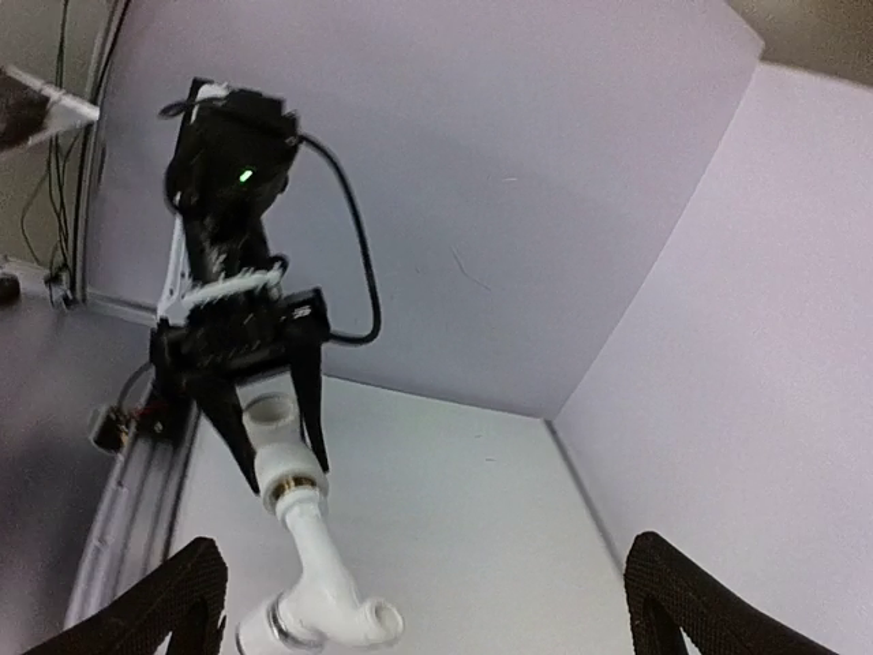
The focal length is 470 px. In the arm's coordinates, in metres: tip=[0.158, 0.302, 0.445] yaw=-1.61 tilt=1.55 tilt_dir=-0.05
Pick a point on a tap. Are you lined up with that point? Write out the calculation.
Tap: pixel (325, 575)
Where the gripper would land if lowered straight down: below the picture
Error right in the picture: about -0.008 m
Error up in the picture: about 0.052 m
Picture right, in the arm's axes = (cos(yaw), sin(yaw)) = (cos(-1.61), sin(-1.61)) = (-0.039, -0.999)
Picture up, in the arm's axes = (-sin(yaw), cos(yaw)) = (0.999, -0.039)
Move = error right * picture right + error up * picture up = -0.008 * (-0.039, -0.999) + 0.052 * (0.999, -0.039) = (0.052, 0.006) m
Target = tip + move = (0.158, 0.302) + (0.052, 0.006) = (0.210, 0.308) m
Length of the move = sqrt(0.052^2 + 0.006^2) = 0.052 m
Lined up (within 0.02 m)? 0.052 >= 0.02, so no
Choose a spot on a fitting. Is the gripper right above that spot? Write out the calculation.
Fitting: pixel (280, 437)
Where the gripper would land if lowered straight down: below the picture
Error right in the picture: about -0.046 m
Error up in the picture: about 0.127 m
Picture right, in the arm's axes = (cos(yaw), sin(yaw)) = (cos(-1.61), sin(-1.61)) = (-0.039, -0.999)
Picture up, in the arm's axes = (-sin(yaw), cos(yaw)) = (0.999, -0.039)
Move = error right * picture right + error up * picture up = -0.046 * (-0.039, -0.999) + 0.127 * (0.999, -0.039) = (0.129, 0.041) m
Target = tip + move = (0.158, 0.302) + (0.129, 0.041) = (0.287, 0.343) m
Length of the move = sqrt(0.129^2 + 0.041^2) = 0.135 m
Lined up (within 0.02 m)? 0.135 >= 0.02, so no
